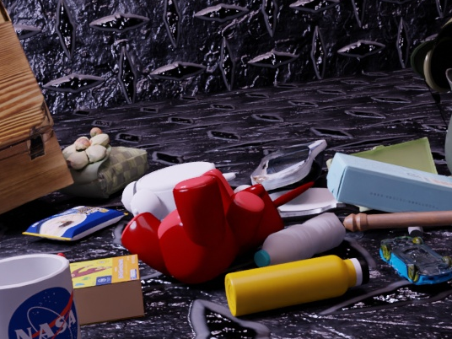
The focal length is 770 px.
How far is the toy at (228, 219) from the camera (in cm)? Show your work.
Opposite edges: (173, 278), (308, 183)
Real size across the view ~ 19.4 cm
Size in pixels = sqrt((308 - 173)**2 + (278 - 183)**2) = 165 px
Distance = focal length * real size / size in pixels = 770 * 19.4 / 165 = 90.5 cm
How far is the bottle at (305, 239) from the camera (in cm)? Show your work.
Opposite edges: (254, 260), (343, 225)
Real size across the view ~ 11.2 cm
Size in pixels = sqrt((343 - 254)**2 + (260 - 225)**2) = 96 px
Distance = focal length * real size / size in pixels = 770 * 11.2 / 96 = 89.8 cm
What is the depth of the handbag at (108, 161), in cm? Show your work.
Opposite edges: (64, 159), (147, 159)
Real size across the view ~ 14.9 cm
Size in pixels = 147 - 64 = 83 px
Distance = focal length * real size / size in pixels = 770 * 14.9 / 83 = 138.2 cm
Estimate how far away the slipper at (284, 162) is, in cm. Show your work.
Opposite edges: (250, 175), (324, 149)
Real size across the view ~ 12.8 cm
Size in pixels = sqrt((324 - 250)**2 + (175 - 149)**2) = 78 px
Distance = focal length * real size / size in pixels = 770 * 12.8 / 78 = 126.4 cm
